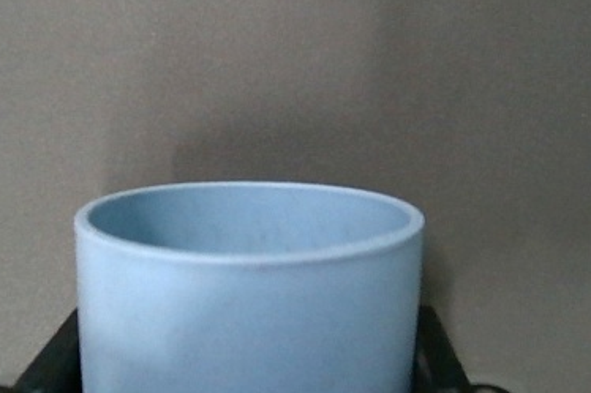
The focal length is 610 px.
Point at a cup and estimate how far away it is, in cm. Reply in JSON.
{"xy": [248, 310], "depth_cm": 10.7}
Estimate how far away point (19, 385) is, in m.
0.12
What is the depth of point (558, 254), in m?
0.17
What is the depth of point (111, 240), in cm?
11.5
